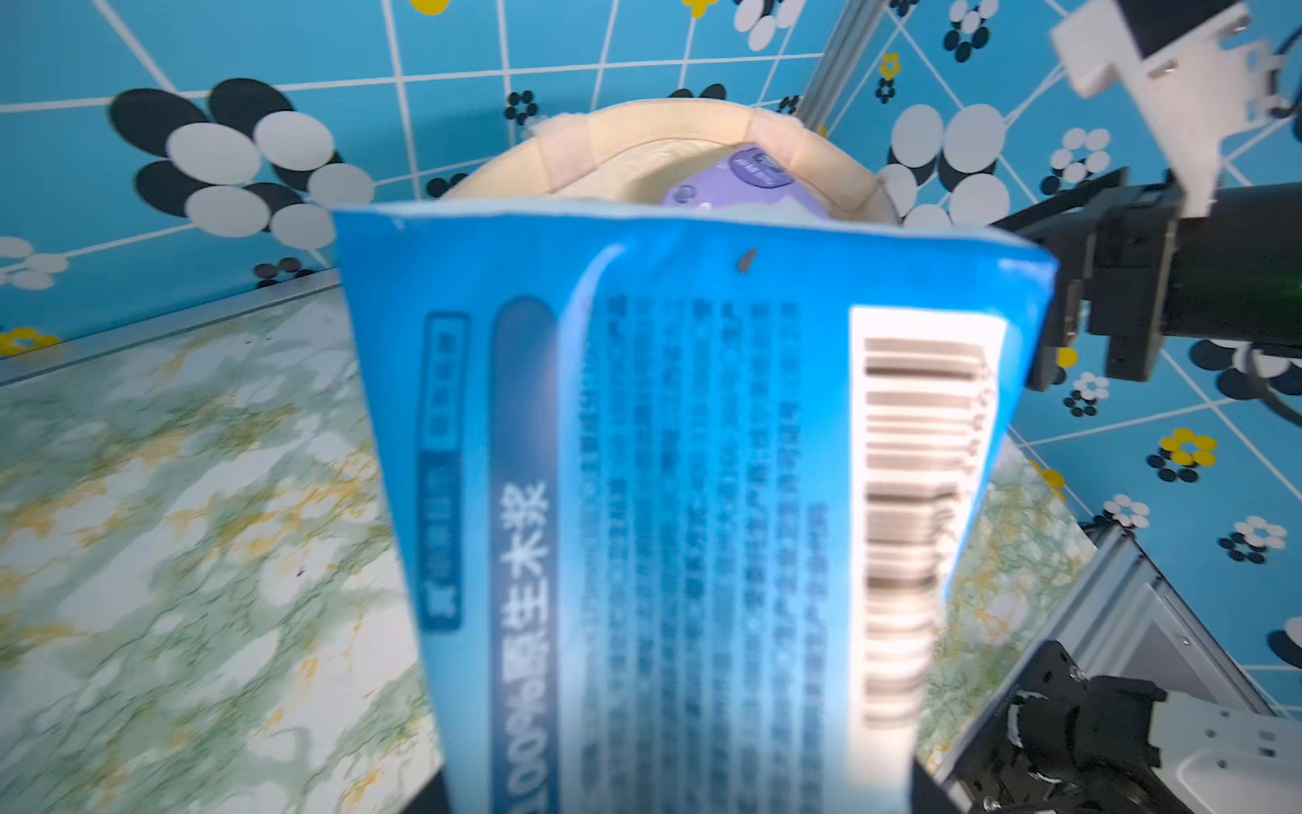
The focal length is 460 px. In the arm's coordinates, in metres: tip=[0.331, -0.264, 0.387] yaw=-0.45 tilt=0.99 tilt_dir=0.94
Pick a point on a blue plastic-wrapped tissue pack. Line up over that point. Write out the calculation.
Blue plastic-wrapped tissue pack: at (689, 411)
Spot straight below the gripper: (564, 646)
Error right in the image ≈ -0.014 m, ignoring height (the point only appears right of the landing spot because of the viewpoint)
Error up in the image ≈ 0.021 m
Image right, in the arm's axes = (cos(yaw), sin(yaw)) = (cos(-0.45), sin(-0.45)) = (0.900, -0.435)
Image up, in the arm's axes = (-sin(yaw), cos(yaw)) = (0.435, 0.900)
Move = error right × image right + error up × image up = -0.014 × (0.900, -0.435) + 0.021 × (0.435, 0.900) = (-0.003, 0.025) m
New position = tip + move = (0.331, -0.264) + (-0.003, 0.025) = (0.328, -0.239) m
Distance to move = √((-0.003)² + 0.025²) = 0.025 m
Lined up before the move (within 0.02 m)? 0.025 ≥ 0.02, so no
